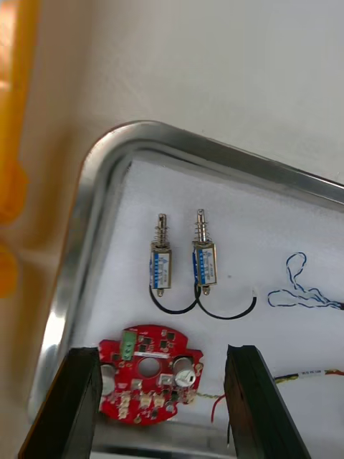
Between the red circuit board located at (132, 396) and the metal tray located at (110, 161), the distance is 191mm.
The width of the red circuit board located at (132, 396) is 73mm.
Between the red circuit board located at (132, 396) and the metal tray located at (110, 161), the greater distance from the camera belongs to the red circuit board.
